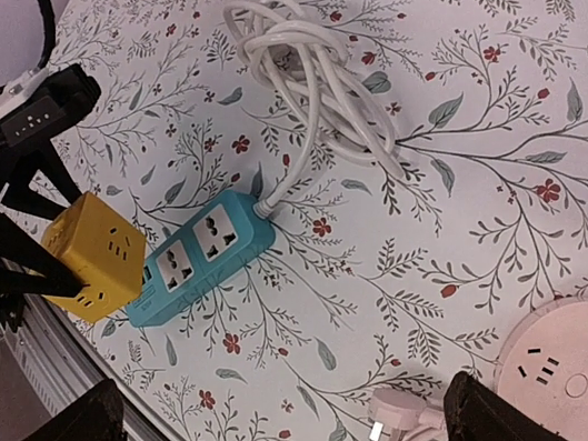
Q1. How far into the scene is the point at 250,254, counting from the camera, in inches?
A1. 11.4in.

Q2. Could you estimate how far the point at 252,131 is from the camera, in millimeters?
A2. 317mm.

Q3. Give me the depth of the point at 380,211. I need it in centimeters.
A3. 26.1cm.

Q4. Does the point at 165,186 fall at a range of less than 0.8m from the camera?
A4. Yes.

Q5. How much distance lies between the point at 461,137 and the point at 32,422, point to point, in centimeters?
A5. 69.5cm.

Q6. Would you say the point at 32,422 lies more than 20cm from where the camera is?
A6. Yes.

